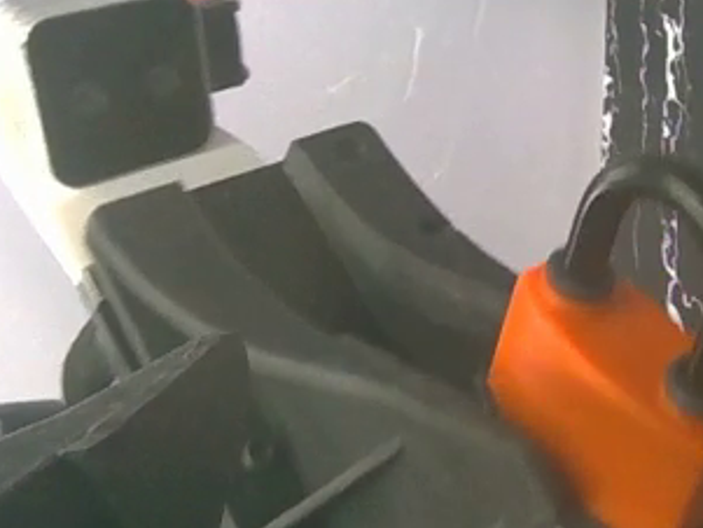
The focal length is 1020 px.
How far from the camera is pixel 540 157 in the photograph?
88.4cm

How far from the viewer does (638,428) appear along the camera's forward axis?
14.1 centimetres

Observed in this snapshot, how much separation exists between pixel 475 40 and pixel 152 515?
0.766 metres

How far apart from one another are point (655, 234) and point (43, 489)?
71.5 cm

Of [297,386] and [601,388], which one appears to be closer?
[601,388]

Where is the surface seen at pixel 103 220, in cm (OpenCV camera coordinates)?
(-4.9, -0.9, 21.9)

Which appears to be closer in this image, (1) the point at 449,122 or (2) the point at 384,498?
(2) the point at 384,498

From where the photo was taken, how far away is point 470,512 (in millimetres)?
167

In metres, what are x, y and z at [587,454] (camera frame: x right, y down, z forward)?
(0.036, 0.029, 0.150)

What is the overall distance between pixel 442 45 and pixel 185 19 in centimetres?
60.4

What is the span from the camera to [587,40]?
32.55 inches

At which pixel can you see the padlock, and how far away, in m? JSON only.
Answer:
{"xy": [615, 393], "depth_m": 0.142}

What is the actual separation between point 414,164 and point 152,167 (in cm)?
60.3

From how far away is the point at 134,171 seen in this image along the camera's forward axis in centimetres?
26.0

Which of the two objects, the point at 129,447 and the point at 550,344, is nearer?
the point at 129,447

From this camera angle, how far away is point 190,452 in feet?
0.419

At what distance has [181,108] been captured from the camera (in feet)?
0.860

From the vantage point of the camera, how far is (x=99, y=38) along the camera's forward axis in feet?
0.801
